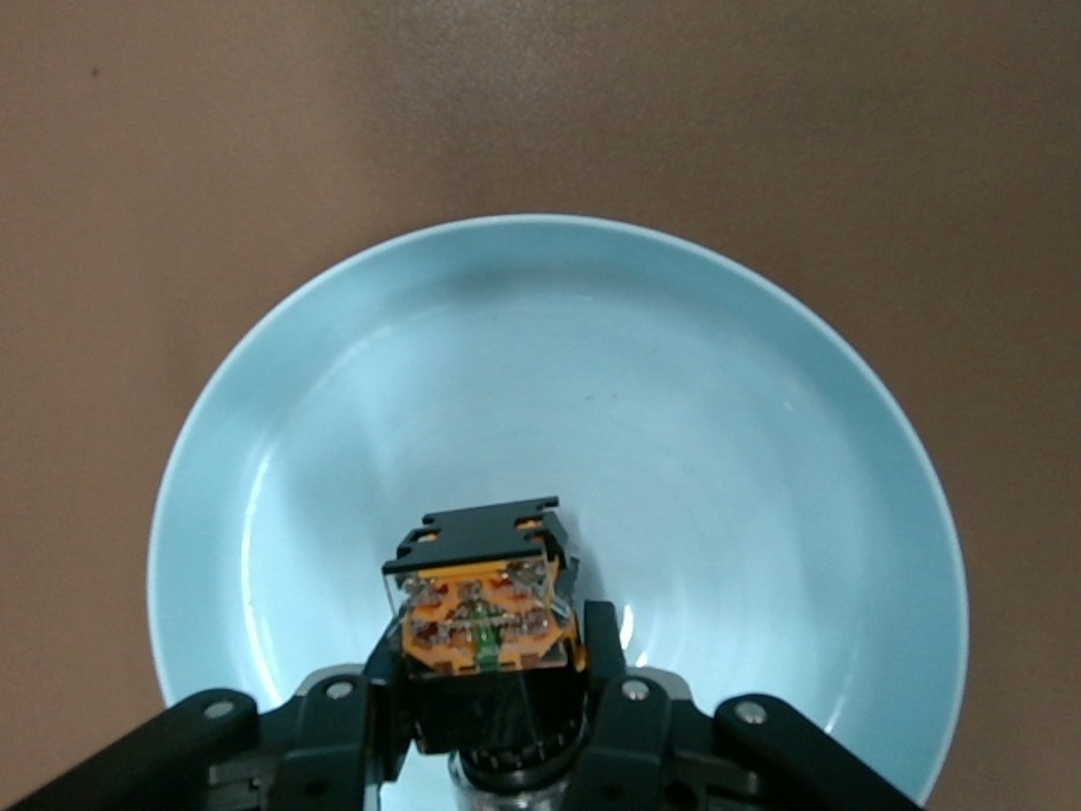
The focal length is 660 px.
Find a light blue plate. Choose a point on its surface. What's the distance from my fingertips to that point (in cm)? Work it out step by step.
Where the fingertips would meet: pixel (504, 660), depth ≈ 16.4 cm
Light blue plate: pixel (755, 511), depth ≈ 15.3 cm
Ahead = object depth - fingertip depth = 15.3 - 16.4 = -1.1 cm
Right of the fingertips ≈ 5.9 cm
Down from the fingertips ≈ -3.9 cm
Total distance = sqrt(ahead^2 + right^2 + down^2) = sqrt((-1.1)^2 + 5.9^2 + (-3.9)^2) = 7.2 cm
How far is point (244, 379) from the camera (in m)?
0.150
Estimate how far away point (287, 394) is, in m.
0.155
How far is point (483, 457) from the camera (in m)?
0.157
